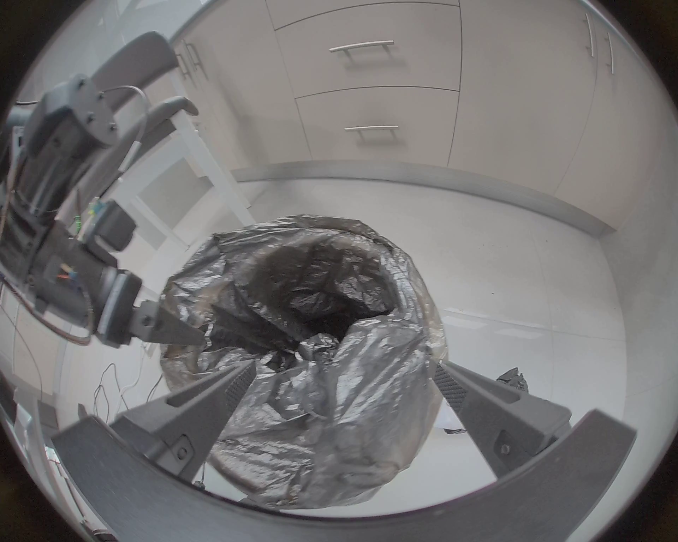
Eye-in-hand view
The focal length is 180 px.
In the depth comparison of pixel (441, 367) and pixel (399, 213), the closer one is pixel (441, 367).
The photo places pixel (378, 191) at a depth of 24 inches.
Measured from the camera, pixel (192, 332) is 6 inches away.
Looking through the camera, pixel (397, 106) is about 14 inches away.
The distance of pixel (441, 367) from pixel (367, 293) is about 5 inches.
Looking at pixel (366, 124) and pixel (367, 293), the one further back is pixel (366, 124).
